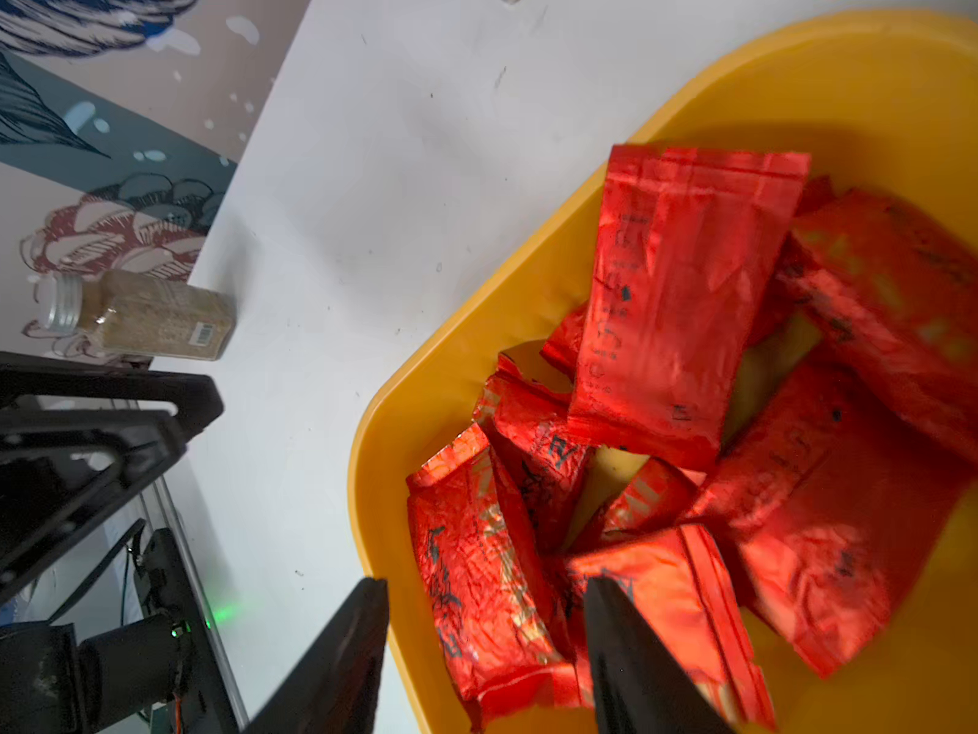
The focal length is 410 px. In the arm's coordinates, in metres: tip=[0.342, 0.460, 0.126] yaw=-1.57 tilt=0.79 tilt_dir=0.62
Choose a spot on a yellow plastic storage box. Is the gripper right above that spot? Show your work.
Yellow plastic storage box: pixel (922, 111)
Spot straight below the gripper: (594, 523)
Offset right in the picture ≈ 0.102 m
Offset up in the picture ≈ 0.115 m
Picture right, in the arm's axes = (cos(yaw), sin(yaw)) = (cos(-1.57), sin(-1.57)) = (0.001, -1.000)
Picture up, in the arm's axes = (-sin(yaw), cos(yaw)) = (1.000, 0.001)
Move = offset right × picture right + offset up × picture up = 0.102 × (0.001, -1.000) + 0.115 × (1.000, 0.001) = (0.115, -0.102) m
Target = tip + move = (0.342, 0.460) + (0.115, -0.102) = (0.457, 0.358) m
Length of the move = √(0.115² + (-0.102)²) = 0.154 m
Lined up (within 0.02 m)? 0.154 ≥ 0.02, so no
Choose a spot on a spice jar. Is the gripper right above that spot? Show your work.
Spice jar: pixel (140, 314)
Spot straight below the gripper: (594, 523)
Offset right in the picture ≈ -0.336 m
Offset up in the picture ≈ 0.115 m
Picture right, in the arm's axes = (cos(yaw), sin(yaw)) = (cos(-1.57), sin(-1.57)) = (0.001, -1.000)
Picture up, in the arm's axes = (-sin(yaw), cos(yaw)) = (1.000, 0.001)
Move = offset right × picture right + offset up × picture up = -0.336 × (0.001, -1.000) + 0.115 × (1.000, 0.001) = (0.115, 0.336) m
Target = tip + move = (0.342, 0.460) + (0.115, 0.336) = (0.457, 0.796) m
Length of the move = √(0.115² + 0.336²) = 0.355 m
Lined up (within 0.02 m)? 0.355 ≥ 0.02, so no
